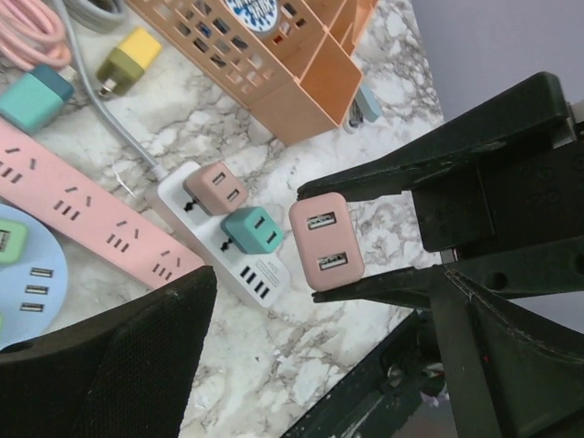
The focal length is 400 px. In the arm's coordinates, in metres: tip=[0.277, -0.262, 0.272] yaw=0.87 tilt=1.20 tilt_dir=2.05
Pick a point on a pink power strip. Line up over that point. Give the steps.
Pink power strip: at (0, 159)
Where the gripper would land: (115, 283)
Offset right in the image ≈ -0.085 m
Offset up in the image ≈ 0.082 m
Image right, in the arm's axes = (cos(yaw), sin(yaw)) = (cos(0.87), sin(0.87)) = (0.645, 0.764)
Image up, in the arm's axes = (-sin(yaw), cos(yaw)) = (-0.764, 0.645)
Move = offset right · image right + offset up · image up = -0.085 · (0.645, 0.764) + 0.082 · (-0.764, 0.645) = (-0.117, -0.012) m
New position = tip + move = (0.277, -0.262) + (-0.117, -0.012) = (0.160, -0.274) m
Length of the move = √((-0.117)² + (-0.012)²) = 0.118 m
Lined up already (within 0.02 m)? 0.118 ≥ 0.02, so no
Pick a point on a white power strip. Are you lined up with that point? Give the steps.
White power strip: at (253, 273)
Where the gripper would land: (115, 283)
Offset right in the image ≈ 0.114 m
Offset up in the image ≈ 0.010 m
Image right, in the arm's axes = (cos(yaw), sin(yaw)) = (cos(0.87), sin(0.87)) = (0.645, 0.764)
Image up, in the arm's axes = (-sin(yaw), cos(yaw)) = (-0.764, 0.645)
Move = offset right · image right + offset up · image up = 0.114 · (0.645, 0.764) + 0.010 · (-0.764, 0.645) = (0.066, 0.094) m
New position = tip + move = (0.277, -0.262) + (0.066, 0.094) = (0.343, -0.168) m
Length of the move = √(0.066² + 0.094²) = 0.115 m
Lined up (within 0.02 m)? 0.115 ≥ 0.02, so no
